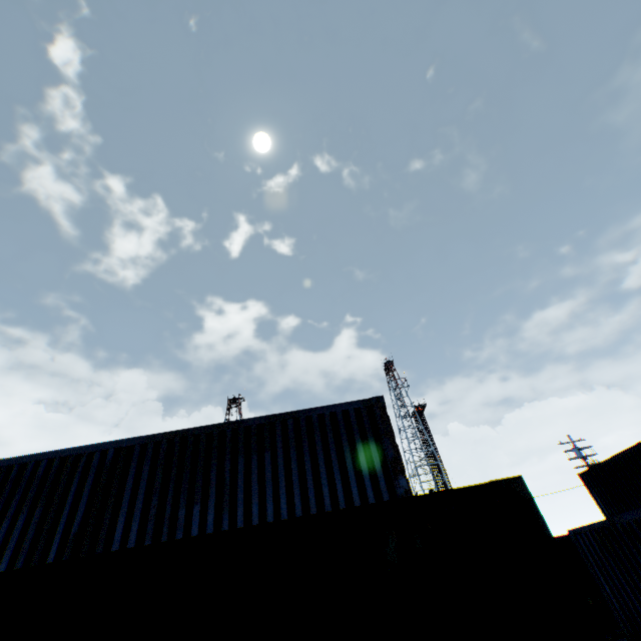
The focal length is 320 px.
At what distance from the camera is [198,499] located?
6.66 m

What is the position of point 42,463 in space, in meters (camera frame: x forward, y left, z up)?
(7.32, 6.34, -3.26)

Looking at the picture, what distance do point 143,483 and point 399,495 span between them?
17.8ft

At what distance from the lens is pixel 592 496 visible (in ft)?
63.9

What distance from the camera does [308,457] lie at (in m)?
7.09

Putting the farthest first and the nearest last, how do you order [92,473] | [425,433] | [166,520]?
[425,433] > [92,473] > [166,520]

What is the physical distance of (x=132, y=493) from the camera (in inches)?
269

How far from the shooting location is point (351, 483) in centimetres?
670

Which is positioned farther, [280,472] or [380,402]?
[380,402]

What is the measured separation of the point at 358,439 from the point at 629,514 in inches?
323

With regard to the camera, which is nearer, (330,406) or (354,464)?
(354,464)

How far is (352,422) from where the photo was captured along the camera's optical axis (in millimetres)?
7555

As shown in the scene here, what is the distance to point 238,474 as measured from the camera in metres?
6.94

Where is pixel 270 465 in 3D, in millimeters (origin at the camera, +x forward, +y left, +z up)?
(7023, 1086, -3172)

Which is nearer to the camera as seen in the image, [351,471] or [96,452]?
[351,471]

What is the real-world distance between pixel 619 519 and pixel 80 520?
13748 millimetres

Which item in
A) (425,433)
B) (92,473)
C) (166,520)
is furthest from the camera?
(425,433)

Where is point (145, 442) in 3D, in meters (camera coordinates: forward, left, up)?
(7.50, 4.09, -2.85)

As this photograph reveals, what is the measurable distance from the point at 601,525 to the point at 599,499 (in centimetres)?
1308

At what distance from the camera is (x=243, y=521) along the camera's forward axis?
20.9ft

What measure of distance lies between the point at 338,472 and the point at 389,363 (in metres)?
58.0

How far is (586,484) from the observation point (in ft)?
65.0

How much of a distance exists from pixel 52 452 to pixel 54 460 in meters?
0.21
